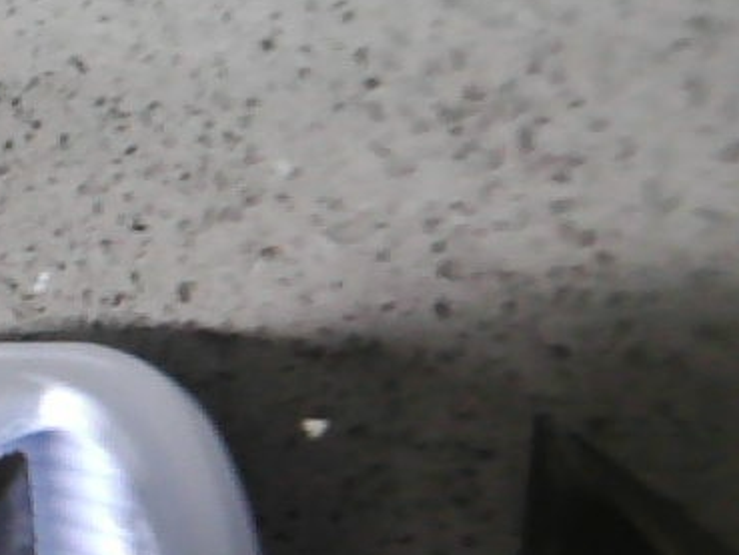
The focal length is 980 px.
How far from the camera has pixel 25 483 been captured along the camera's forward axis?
0.368 feet

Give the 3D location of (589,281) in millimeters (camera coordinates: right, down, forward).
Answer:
(27, 0, 129)

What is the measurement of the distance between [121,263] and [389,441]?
54 mm

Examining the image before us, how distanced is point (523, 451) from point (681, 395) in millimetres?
21

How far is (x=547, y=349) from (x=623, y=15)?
4.3cm

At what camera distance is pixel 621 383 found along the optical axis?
0.418 ft

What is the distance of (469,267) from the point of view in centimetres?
13.5

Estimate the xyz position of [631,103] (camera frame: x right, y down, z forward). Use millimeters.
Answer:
(32, -21, 126)

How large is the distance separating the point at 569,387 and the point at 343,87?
5.2 centimetres

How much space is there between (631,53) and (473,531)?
6.5 cm

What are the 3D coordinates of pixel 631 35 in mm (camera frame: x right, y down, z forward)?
(32, -30, 126)

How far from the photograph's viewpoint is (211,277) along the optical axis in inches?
6.02

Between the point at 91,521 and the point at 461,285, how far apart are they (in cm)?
5.9

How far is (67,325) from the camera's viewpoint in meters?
0.166

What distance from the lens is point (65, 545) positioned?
0.132 meters

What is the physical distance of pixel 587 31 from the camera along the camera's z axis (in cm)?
12.8

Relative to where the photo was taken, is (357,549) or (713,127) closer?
(713,127)

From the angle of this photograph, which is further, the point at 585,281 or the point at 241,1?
the point at 241,1

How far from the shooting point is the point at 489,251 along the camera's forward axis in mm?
134

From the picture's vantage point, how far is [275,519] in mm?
149
